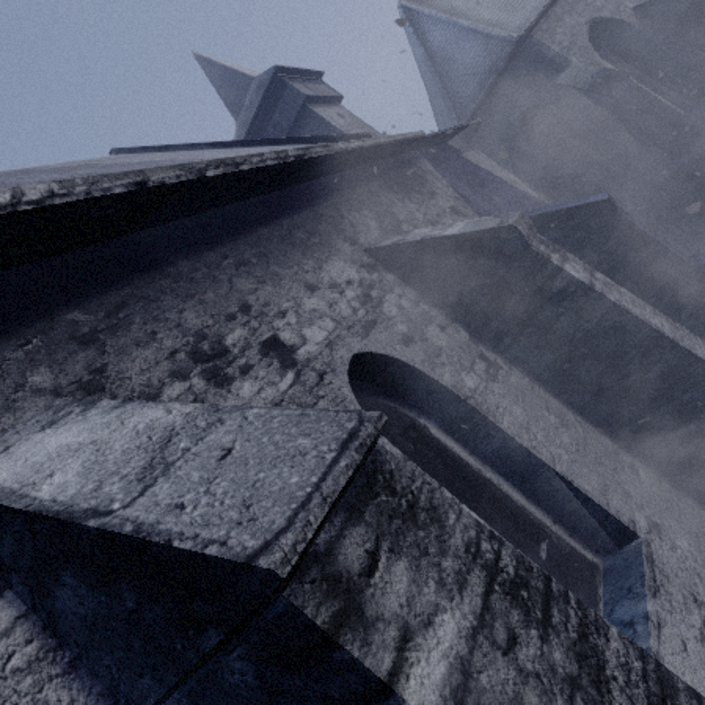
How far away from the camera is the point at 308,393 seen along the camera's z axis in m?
3.45

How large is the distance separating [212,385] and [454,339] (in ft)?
9.01

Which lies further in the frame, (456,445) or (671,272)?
(671,272)

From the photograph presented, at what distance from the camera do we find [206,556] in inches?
48.1

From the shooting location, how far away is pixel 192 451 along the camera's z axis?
168 cm

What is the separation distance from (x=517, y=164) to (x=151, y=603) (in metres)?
15.9

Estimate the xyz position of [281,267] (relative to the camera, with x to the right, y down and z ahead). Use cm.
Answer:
(-64, -76, 436)

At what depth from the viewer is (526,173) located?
15.0m

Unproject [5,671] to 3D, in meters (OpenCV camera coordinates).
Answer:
(-1.21, 1.10, 1.73)

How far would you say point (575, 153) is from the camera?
14.8 metres

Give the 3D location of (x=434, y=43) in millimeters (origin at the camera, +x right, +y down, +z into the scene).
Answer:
(2582, -9967, 15706)

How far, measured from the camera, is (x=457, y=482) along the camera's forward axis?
4234 millimetres

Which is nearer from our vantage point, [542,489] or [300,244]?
[542,489]

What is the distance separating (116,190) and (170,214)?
35.1 inches

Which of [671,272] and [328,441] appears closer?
[328,441]

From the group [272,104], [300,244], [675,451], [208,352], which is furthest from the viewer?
[272,104]

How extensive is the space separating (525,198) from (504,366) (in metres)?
9.38

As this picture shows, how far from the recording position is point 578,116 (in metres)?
13.9

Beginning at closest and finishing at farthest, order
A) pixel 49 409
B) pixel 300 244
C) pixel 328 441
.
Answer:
pixel 328 441 < pixel 49 409 < pixel 300 244

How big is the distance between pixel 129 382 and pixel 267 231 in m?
2.36

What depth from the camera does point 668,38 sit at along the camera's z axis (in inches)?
529

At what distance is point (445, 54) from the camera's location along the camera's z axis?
15438 millimetres

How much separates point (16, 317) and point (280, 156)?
2923mm
